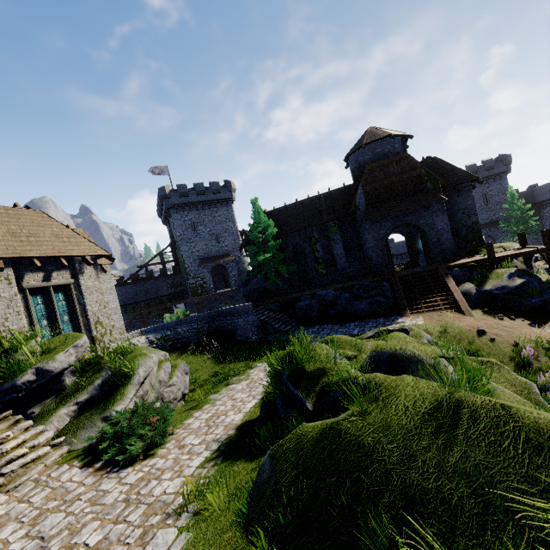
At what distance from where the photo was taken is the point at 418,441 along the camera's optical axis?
373 cm

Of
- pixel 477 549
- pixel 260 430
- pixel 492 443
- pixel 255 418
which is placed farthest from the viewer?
pixel 255 418

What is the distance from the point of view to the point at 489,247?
17906mm

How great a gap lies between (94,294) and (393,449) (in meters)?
17.2

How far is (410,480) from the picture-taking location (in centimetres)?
343

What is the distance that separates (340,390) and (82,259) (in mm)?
16192

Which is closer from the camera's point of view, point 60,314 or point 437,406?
point 437,406

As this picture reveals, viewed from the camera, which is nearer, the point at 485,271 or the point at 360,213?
the point at 485,271

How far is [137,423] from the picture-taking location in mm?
7500

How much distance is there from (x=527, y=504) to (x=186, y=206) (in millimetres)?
44557

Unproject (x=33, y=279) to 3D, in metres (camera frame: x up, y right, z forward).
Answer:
(-0.23, -11.83, 13.50)

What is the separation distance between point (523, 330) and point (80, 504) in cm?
1807

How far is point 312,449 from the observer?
4418mm

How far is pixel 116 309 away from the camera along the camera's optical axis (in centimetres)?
2036

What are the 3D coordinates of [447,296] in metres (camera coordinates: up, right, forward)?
(-1.34, 10.97, 17.52)

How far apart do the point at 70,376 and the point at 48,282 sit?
7392 millimetres

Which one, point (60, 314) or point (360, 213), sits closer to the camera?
point (60, 314)

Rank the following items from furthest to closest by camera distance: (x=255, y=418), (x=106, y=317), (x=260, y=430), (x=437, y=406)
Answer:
(x=106, y=317), (x=255, y=418), (x=260, y=430), (x=437, y=406)

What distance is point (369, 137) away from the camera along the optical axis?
25.7 m

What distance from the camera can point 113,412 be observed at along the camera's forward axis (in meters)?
8.19

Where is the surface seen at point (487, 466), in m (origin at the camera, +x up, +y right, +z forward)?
(-2.24, 2.49, 3.22)

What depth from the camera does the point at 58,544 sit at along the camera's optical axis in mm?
4695

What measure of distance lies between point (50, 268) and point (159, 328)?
26.7ft
